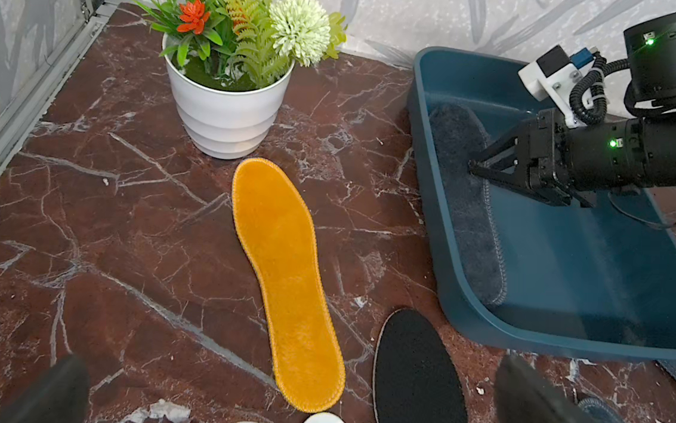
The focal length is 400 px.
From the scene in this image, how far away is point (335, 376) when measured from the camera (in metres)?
0.36

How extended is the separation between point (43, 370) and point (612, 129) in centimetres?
50.2

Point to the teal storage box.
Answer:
(579, 341)

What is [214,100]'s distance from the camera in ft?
1.12

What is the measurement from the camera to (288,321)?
0.37 m

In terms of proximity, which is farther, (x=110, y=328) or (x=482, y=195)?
(x=482, y=195)

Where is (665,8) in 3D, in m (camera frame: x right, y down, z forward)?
(0.446, -0.266, 0.572)

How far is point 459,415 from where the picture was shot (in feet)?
1.22

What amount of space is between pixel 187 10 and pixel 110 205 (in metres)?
0.19

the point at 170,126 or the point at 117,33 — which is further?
the point at 117,33

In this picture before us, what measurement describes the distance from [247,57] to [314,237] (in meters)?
0.18

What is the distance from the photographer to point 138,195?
1.280ft

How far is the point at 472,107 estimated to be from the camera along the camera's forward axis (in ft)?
1.90

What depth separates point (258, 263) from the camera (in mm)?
385

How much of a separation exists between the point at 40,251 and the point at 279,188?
0.752 ft

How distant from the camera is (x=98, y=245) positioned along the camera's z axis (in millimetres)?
356

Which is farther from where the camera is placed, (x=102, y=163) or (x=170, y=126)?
(x=170, y=126)

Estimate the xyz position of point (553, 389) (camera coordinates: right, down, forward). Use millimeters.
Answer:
(42, 32, 90)
